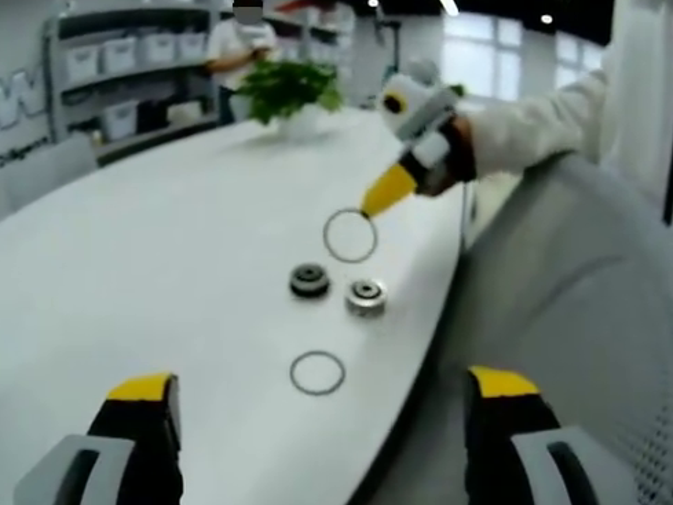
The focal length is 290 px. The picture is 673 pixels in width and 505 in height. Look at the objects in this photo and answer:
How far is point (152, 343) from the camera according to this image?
0.772ft

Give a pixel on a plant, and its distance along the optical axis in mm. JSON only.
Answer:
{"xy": [291, 88], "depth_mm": 796}

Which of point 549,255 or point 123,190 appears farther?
point 123,190

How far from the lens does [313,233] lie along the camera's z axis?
418mm

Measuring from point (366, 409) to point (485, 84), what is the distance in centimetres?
534.1

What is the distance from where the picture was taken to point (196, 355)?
0.232 m

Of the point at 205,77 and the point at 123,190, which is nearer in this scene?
the point at 123,190

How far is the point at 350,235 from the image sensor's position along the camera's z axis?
0.413m

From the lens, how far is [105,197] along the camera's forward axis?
0.562 meters

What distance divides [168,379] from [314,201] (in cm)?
43.9

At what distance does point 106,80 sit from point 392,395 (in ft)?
8.104

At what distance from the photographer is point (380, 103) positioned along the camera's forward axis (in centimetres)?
28.7

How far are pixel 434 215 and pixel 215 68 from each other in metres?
1.729

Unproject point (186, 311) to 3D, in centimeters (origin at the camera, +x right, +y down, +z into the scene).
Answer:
(-15.7, 6.4, 27.6)

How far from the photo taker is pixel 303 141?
0.934 metres

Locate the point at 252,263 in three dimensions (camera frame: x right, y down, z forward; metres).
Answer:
(-0.104, 0.014, 0.353)

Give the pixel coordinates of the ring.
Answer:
(348,237)

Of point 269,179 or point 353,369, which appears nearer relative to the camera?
point 353,369

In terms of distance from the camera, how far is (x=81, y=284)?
293mm
